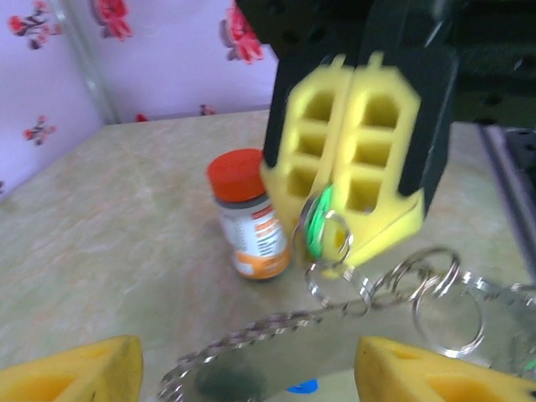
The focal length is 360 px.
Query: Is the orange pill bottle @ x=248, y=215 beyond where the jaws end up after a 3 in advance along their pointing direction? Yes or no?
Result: yes
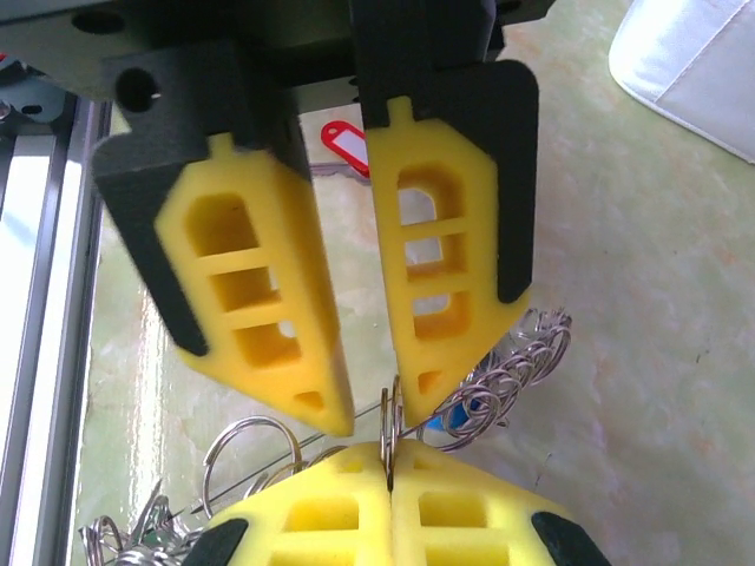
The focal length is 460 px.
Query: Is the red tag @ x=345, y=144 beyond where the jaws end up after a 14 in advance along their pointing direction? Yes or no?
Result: no
